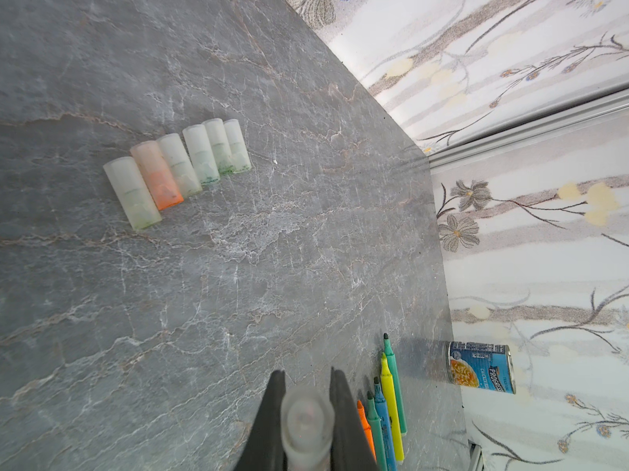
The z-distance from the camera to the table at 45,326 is 116 millimetres.
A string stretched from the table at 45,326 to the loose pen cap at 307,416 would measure 127 millimetres.
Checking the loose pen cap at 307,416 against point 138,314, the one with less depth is the loose pen cap at 307,416.
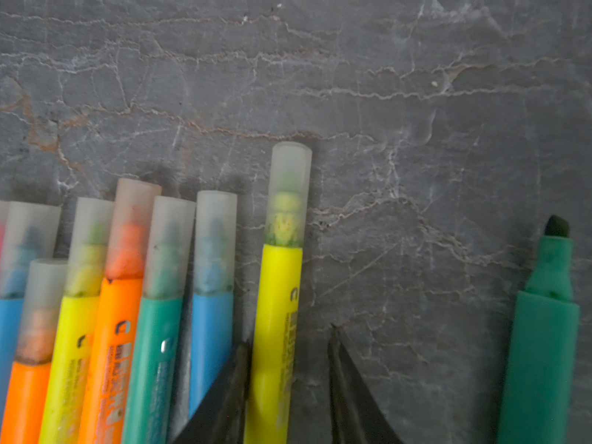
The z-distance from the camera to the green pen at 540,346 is 86 millimetres.
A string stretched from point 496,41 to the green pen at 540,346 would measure 106 millimetres.
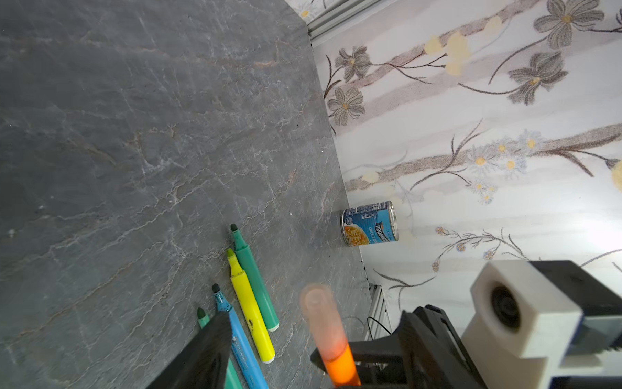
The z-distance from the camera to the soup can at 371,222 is 489 millimetres.
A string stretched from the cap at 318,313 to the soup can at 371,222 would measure 405 millimetres.
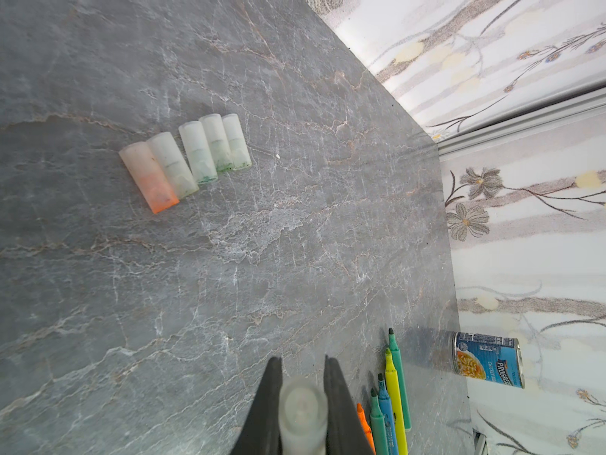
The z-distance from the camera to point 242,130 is 208 millimetres.
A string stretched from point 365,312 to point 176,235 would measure 237 millimetres.
